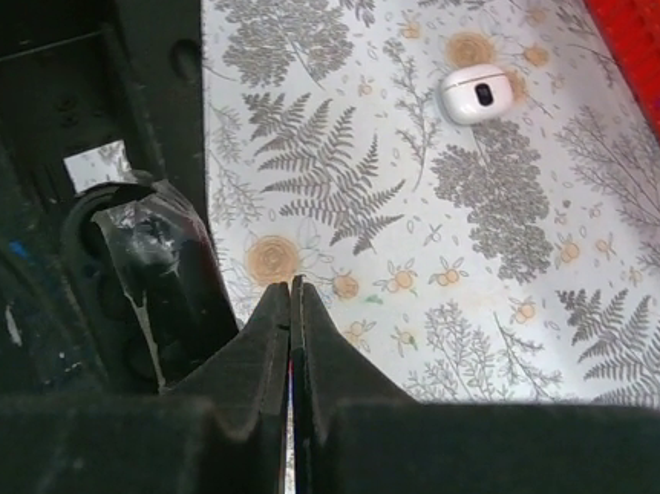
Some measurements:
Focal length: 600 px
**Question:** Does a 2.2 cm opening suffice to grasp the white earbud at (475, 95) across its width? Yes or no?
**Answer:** No

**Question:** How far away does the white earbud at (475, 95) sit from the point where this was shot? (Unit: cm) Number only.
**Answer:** 46.2

